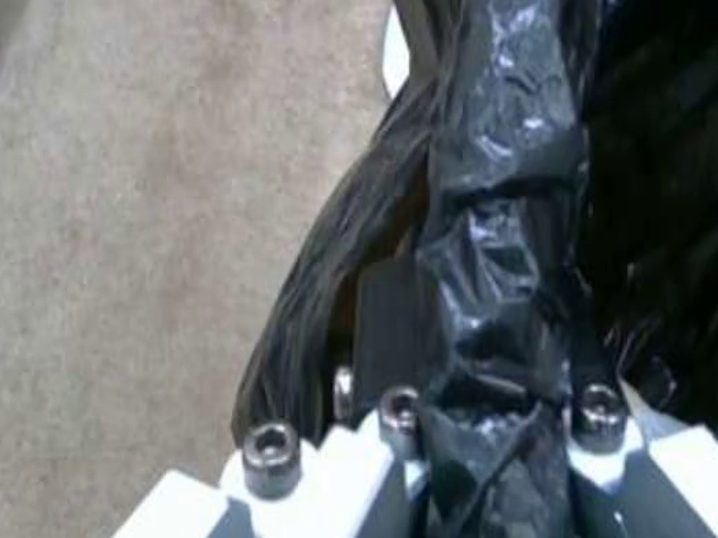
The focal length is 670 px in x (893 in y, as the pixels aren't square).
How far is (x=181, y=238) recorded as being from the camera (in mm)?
591

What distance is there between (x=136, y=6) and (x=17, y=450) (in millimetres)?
350

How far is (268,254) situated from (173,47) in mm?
205

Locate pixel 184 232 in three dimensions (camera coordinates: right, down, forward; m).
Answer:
(-0.151, -0.024, 0.594)

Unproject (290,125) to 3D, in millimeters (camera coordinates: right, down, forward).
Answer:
(-64, -103, 640)

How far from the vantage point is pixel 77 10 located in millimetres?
685

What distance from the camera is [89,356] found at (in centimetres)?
54.9

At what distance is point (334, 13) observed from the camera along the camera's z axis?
69.8cm

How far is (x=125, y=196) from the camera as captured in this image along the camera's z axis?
0.605 metres

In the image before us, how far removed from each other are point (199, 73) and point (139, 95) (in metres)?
0.059

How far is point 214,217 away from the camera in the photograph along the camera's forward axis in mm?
600

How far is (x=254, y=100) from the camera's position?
65.0cm

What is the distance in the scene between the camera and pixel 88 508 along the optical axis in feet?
1.653

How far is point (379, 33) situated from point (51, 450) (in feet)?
1.357

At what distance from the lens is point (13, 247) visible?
0.583 m

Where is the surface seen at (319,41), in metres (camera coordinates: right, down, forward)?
(-0.039, -0.174, 0.682)

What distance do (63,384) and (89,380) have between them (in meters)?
0.019
